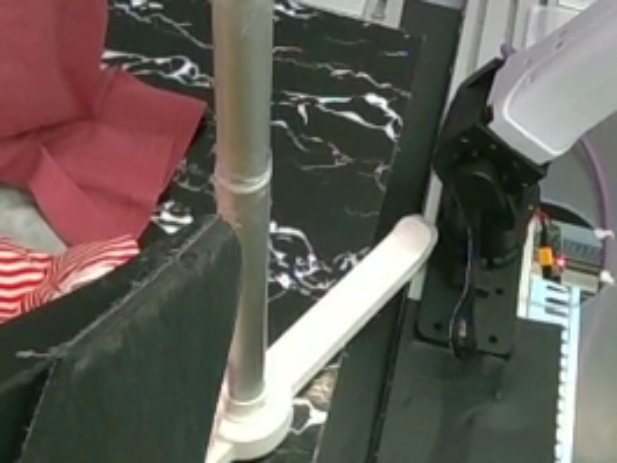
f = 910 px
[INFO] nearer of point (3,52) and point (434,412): Point (3,52).
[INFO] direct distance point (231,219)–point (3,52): 20 centimeters.
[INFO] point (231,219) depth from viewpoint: 41 centimeters.
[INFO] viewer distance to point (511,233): 63 centimeters.
